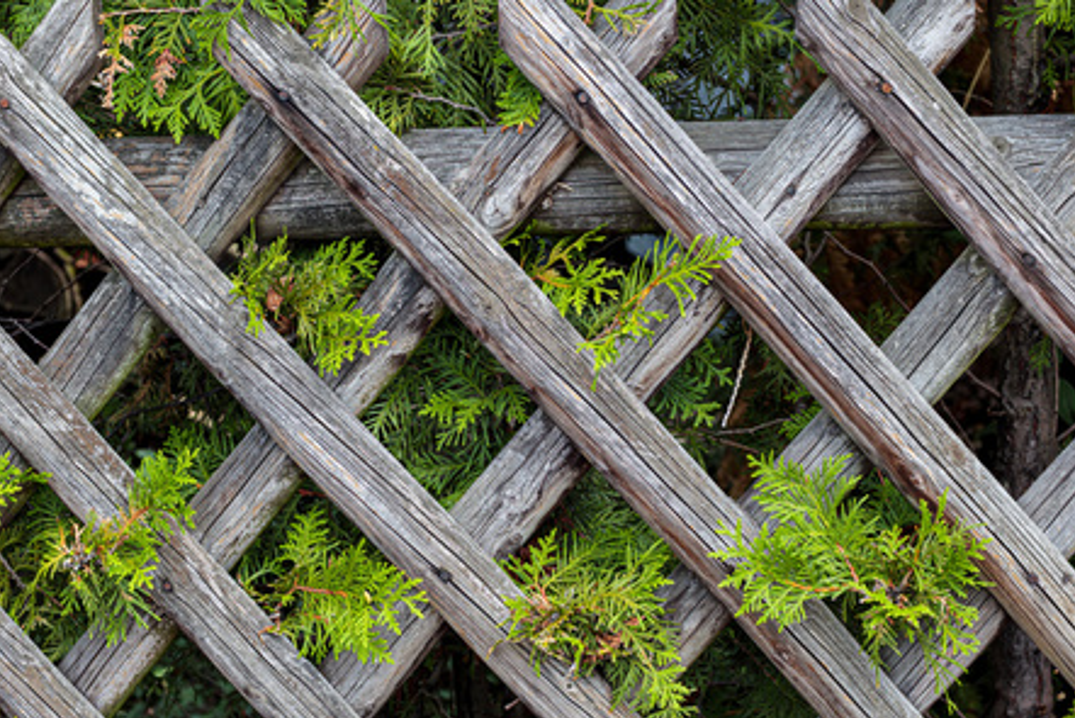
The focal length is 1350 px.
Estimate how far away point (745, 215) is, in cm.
89.6
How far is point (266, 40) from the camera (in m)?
0.900
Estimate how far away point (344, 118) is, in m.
0.900
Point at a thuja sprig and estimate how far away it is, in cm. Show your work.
Location: (857, 563)
Endpoints: (725, 529), (976, 612)
Apparent size = sqrt((976 - 725)^2 + (612 - 529)^2) = 264 px
True size: about 17.4 cm
Depth = focal length * true size / apparent size = 1350 * 17.4 / 264 = 89.0 cm
